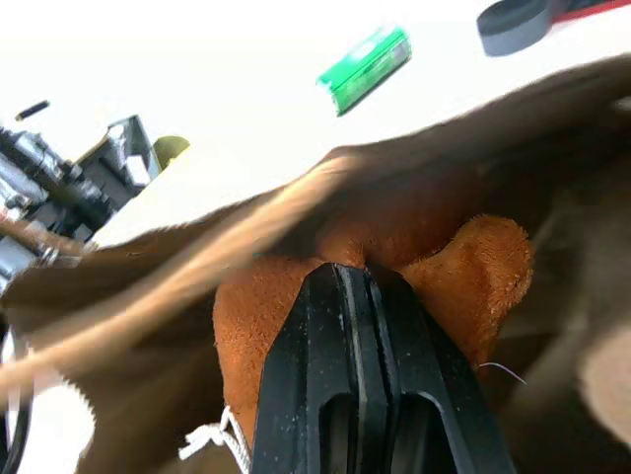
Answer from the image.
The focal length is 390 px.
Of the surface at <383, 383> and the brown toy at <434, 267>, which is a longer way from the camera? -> The brown toy at <434, 267>
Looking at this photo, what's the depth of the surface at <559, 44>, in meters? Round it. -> Approx. 0.32 meters
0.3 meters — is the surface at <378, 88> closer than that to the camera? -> No
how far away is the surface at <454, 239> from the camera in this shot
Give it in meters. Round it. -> Approx. 0.10 meters
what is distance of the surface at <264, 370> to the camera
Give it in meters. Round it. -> Approx. 0.06 meters
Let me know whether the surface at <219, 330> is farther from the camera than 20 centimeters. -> No
